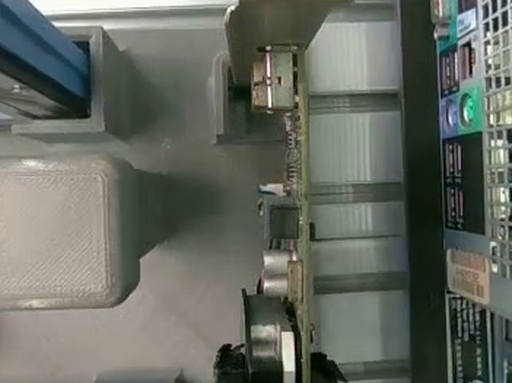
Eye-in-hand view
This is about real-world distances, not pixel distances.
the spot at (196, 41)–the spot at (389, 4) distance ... 8.7 cm.
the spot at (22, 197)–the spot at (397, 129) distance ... 18.7 cm.
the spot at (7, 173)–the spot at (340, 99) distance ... 17.6 cm.
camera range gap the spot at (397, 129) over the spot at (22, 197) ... 15.1 cm.
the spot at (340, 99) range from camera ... 25.7 cm.
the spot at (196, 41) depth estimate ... 25.1 cm.
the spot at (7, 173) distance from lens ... 10.6 cm.
